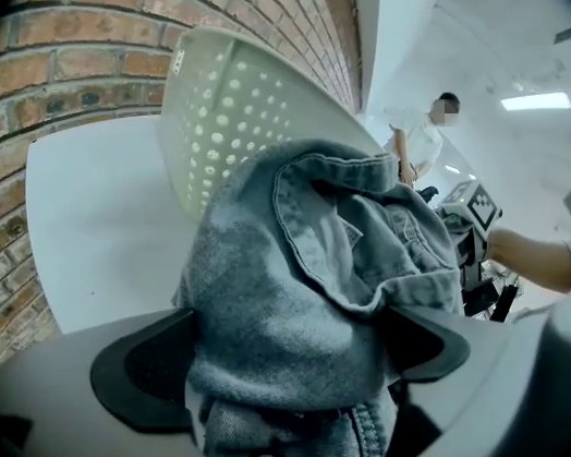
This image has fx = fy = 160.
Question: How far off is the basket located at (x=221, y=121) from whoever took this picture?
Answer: 84 millimeters

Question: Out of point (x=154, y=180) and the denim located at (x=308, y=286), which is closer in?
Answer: the denim located at (x=308, y=286)

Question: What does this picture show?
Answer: A gripper holds a piece of blue denim clothing in front of a pale perforated basket on a white surface, with a brick wall on the left and people in the background.

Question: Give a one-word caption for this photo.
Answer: Laundry

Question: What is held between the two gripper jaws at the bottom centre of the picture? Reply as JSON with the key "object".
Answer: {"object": "denim garment"}

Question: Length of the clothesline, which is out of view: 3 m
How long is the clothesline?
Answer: 3 m

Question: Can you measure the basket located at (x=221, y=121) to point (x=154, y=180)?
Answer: 142 millimeters

